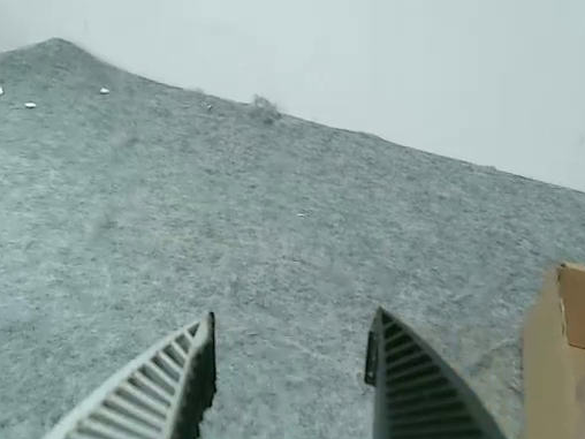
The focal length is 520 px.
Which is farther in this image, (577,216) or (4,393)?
(577,216)

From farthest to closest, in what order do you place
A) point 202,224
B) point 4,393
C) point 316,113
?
point 316,113 → point 202,224 → point 4,393

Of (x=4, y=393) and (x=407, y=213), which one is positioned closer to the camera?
(x=4, y=393)

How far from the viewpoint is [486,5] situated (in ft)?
1.295

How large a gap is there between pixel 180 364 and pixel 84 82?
37.7 cm

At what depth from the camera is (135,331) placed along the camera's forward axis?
0.251m

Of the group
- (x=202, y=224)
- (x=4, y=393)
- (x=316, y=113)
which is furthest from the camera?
(x=316, y=113)

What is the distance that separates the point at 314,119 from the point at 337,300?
213 mm

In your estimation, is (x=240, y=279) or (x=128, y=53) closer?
(x=240, y=279)

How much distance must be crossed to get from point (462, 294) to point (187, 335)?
21.3 cm

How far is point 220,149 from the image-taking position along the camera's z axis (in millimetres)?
373

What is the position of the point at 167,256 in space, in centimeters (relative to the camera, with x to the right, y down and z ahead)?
(-7.1, 2.1, 29.1)

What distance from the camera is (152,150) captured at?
36.5 centimetres

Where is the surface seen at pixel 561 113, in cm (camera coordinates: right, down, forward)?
(20.7, -8.1, 41.4)

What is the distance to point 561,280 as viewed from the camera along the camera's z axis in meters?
0.268

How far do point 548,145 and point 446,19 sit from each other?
0.128 m

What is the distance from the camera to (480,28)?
405 millimetres

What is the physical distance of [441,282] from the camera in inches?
11.67

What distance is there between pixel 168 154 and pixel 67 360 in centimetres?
16.9

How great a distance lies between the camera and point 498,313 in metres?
0.285

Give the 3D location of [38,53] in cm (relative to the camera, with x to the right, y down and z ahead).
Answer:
(-22.0, -14.3, 45.0)

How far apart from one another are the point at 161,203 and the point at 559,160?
31.4 cm

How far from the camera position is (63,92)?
0.409 m
